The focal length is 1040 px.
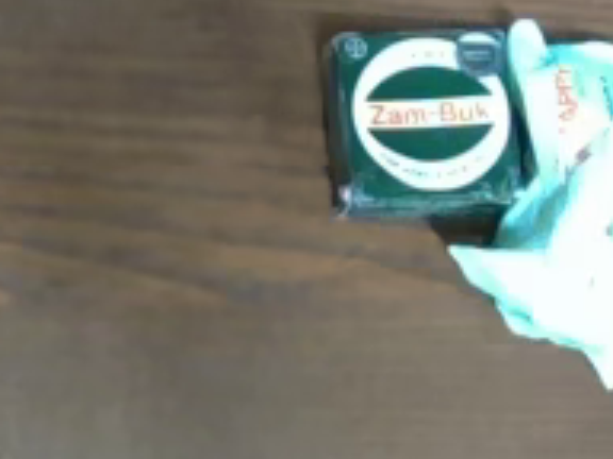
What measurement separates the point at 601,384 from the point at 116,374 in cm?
17.6

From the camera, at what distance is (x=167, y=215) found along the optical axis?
373 millimetres

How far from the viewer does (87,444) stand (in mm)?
348

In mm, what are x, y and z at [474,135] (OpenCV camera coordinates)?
(58, -32, 372)

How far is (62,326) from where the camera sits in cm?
35.7

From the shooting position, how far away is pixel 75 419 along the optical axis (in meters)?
0.349

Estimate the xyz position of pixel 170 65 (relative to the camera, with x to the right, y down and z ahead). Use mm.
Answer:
(-51, -60, 388)

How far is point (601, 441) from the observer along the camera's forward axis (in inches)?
14.88

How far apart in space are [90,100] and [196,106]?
38 millimetres

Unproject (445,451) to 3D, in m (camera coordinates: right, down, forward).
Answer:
(0.049, 0.079, 0.368)

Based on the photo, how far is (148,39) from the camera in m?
0.389

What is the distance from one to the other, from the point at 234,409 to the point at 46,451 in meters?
0.067

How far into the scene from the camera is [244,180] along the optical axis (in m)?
0.381

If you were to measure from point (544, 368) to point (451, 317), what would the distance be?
3.9 cm

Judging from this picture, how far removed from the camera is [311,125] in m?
0.391

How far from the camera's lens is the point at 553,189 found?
364mm

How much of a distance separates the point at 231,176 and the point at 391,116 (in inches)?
2.40

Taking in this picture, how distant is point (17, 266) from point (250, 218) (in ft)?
0.278
